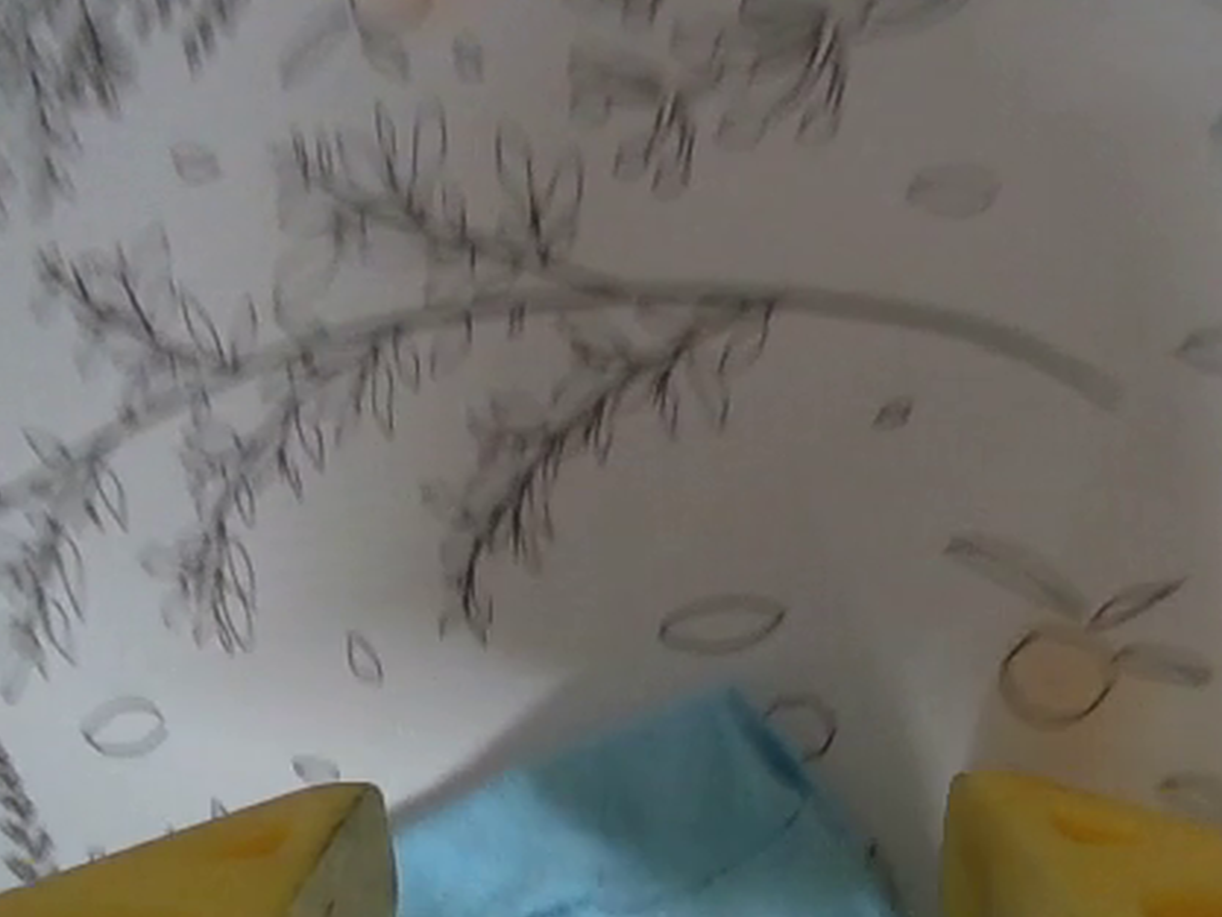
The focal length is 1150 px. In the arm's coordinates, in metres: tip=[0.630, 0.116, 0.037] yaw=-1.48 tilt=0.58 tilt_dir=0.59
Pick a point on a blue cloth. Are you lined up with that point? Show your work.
Blue cloth: at (649, 915)
Spot straight below the gripper: (699, 797)
Gap right in the picture: about -0.005 m
Gap up in the picture: about -0.011 m
Picture right, in the arm's axes = (cos(yaw), sin(yaw)) = (cos(-1.48), sin(-1.48)) = (0.091, -0.996)
Picture up, in the arm's axes = (-sin(yaw), cos(yaw)) = (0.996, 0.091)
Move = gap right * picture right + gap up * picture up = -0.005 * (0.091, -0.996) + (-0.011) * (0.996, 0.091) = (-0.011, 0.004) m
Goal = tip + move = (0.630, 0.116) + (-0.011, 0.004) = (0.619, 0.120) m
Length of the move = sqrt((-0.011)^2 + 0.004^2) = 0.012 m
Lined up (within 0.02 m)? 0.012 < 0.02, so yes
